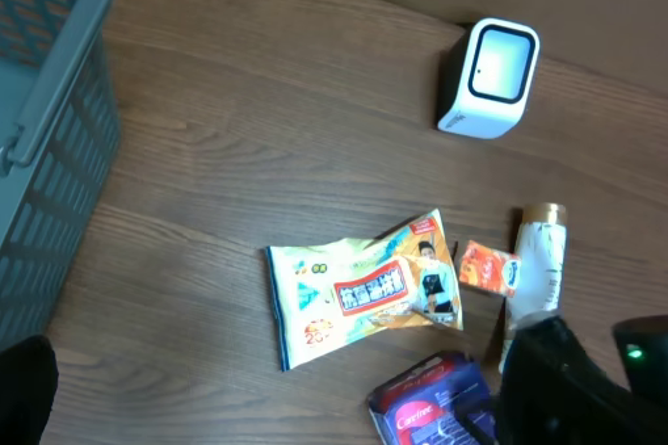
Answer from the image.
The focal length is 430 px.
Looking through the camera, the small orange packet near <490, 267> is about 51.3 cm away.
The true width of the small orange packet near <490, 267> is 5.0 cm.
